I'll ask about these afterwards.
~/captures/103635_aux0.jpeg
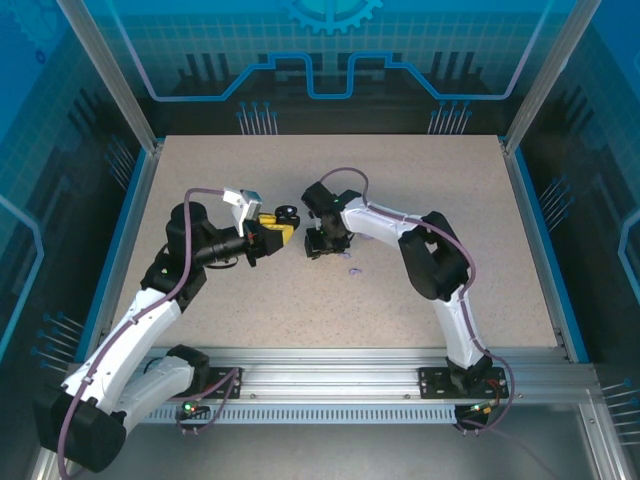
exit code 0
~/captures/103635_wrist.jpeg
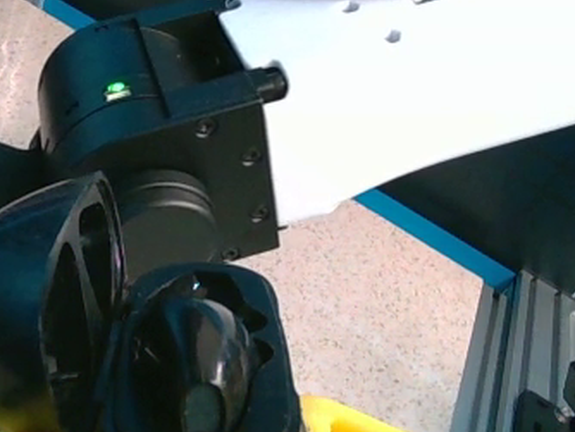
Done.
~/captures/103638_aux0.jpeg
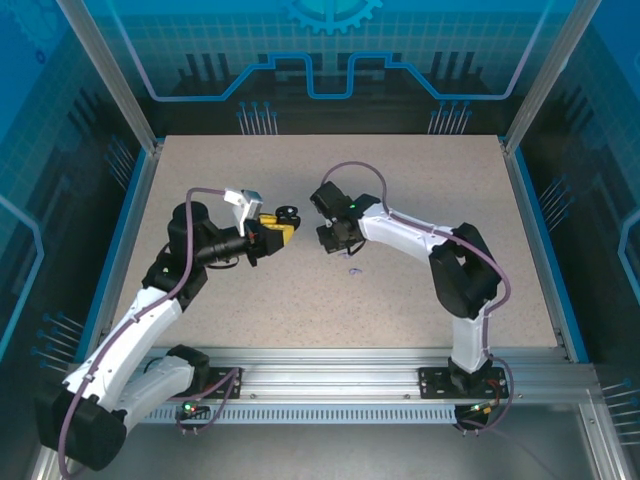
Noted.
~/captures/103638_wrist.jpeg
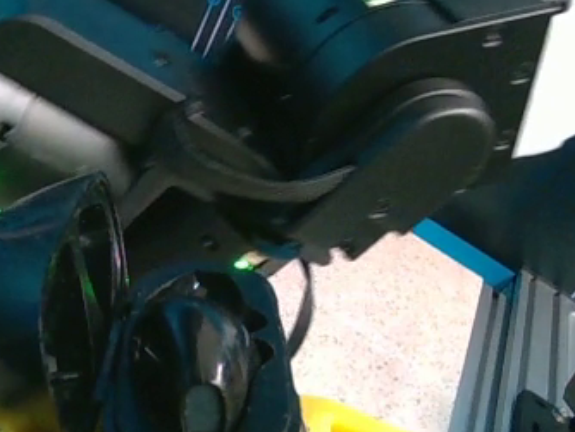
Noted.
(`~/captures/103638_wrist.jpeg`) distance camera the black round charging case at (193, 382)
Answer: 6.3 cm
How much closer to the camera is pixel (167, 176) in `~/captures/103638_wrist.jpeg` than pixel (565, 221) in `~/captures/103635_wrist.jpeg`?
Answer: 60.6 cm
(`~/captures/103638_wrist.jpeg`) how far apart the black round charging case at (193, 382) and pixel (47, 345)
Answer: 1.5 cm
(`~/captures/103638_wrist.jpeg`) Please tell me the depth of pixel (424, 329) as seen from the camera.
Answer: 64.5 cm
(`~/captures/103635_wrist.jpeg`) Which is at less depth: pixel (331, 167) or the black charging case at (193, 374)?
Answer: the black charging case at (193, 374)
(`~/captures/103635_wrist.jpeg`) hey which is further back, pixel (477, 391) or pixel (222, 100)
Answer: pixel (477, 391)
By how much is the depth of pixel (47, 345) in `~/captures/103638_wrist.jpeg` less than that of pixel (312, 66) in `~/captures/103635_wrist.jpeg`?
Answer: 12.2 cm
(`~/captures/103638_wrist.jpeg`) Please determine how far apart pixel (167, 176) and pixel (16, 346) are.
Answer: 11.4 cm
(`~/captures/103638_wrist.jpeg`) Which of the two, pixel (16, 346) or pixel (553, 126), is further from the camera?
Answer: pixel (553, 126)
